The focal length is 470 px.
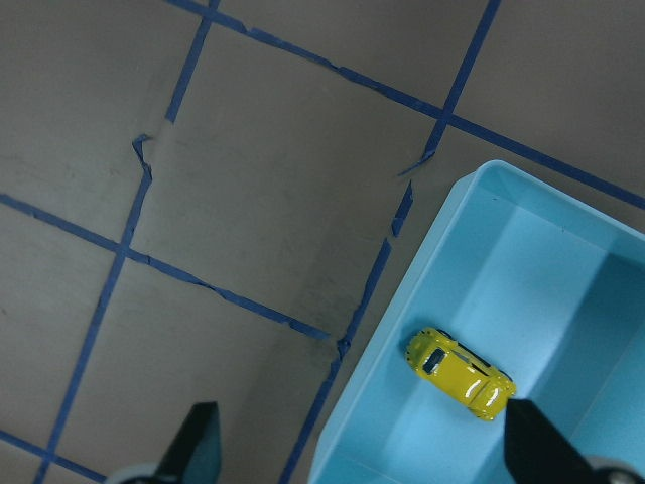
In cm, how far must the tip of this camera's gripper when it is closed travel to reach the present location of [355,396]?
22.1

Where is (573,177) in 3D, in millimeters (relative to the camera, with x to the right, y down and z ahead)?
(224, -56, 425)

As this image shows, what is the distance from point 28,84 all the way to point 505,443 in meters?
0.505

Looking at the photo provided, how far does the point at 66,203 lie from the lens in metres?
0.459

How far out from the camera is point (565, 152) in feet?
1.389

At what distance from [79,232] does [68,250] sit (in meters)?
0.022

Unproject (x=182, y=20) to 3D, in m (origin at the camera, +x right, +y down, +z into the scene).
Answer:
(-0.135, -0.202, 0.431)

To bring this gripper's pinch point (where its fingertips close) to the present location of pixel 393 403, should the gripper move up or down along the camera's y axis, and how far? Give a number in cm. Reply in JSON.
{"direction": "down", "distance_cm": 10.3}

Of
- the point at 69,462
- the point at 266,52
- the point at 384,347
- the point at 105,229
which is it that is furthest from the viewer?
the point at 69,462

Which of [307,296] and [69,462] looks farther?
[69,462]

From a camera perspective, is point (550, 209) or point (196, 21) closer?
point (550, 209)

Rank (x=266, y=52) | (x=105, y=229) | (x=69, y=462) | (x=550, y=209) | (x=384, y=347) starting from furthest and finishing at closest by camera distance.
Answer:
(x=69, y=462) > (x=105, y=229) > (x=266, y=52) > (x=550, y=209) > (x=384, y=347)

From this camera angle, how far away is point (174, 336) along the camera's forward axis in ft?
1.538

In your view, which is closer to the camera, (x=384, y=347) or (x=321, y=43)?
(x=384, y=347)

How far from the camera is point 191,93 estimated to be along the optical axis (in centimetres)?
43.8

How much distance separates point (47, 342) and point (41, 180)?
16.5 centimetres

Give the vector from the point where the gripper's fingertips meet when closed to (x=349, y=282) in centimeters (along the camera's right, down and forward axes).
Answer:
(0.9, -1.8, 29.1)

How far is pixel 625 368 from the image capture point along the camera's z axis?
438mm

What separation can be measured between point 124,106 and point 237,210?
0.477ft

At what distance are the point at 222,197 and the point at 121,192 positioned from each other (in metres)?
0.100

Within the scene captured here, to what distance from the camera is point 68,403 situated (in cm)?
48.5

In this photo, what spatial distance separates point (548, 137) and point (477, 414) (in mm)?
262

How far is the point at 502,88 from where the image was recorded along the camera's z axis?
421mm

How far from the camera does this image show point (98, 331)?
47.3 cm

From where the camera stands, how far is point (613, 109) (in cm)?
41.6

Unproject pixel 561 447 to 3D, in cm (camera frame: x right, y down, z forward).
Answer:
(5.8, 5.2, 11.5)

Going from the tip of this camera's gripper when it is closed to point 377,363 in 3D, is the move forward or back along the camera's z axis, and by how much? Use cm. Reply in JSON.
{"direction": "forward", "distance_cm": 19.5}
